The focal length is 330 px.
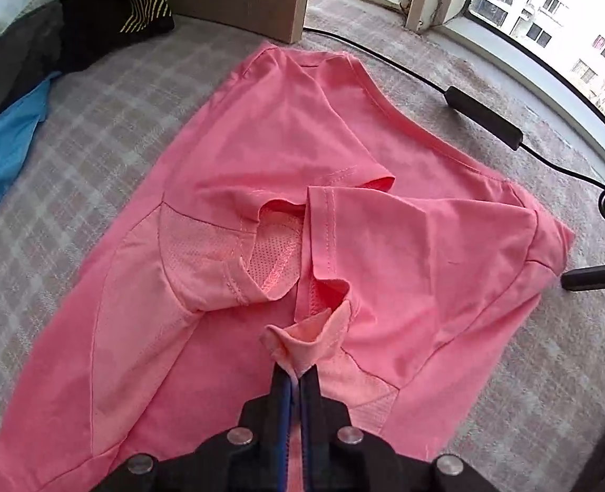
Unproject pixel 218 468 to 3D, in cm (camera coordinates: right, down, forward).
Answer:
(-2.0, 5.4, 6.4)

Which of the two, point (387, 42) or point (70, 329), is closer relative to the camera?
point (70, 329)

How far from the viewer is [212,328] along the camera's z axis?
0.188 meters

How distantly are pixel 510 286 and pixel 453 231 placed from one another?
0.057 meters

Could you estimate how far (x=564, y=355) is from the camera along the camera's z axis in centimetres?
18.5

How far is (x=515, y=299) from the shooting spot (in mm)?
186

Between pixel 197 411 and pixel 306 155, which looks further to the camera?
pixel 306 155

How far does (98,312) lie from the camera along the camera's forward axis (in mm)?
186

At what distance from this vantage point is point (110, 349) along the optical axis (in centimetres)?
17.7

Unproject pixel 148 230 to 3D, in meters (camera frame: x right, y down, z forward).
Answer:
(-0.105, -0.013, 0.207)

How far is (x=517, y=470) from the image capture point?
0.157 m

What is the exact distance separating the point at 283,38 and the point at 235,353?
292 millimetres

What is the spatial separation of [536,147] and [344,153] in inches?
8.01

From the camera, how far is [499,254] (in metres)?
0.195

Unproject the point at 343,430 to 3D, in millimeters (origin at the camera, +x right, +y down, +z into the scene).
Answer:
(12, 52, 81)

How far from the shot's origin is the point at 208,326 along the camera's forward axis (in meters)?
0.188

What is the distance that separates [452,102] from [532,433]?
278 millimetres

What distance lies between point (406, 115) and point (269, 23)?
17.1 centimetres

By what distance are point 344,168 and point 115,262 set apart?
171mm

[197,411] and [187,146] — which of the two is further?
[187,146]

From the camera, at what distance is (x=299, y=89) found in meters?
0.246
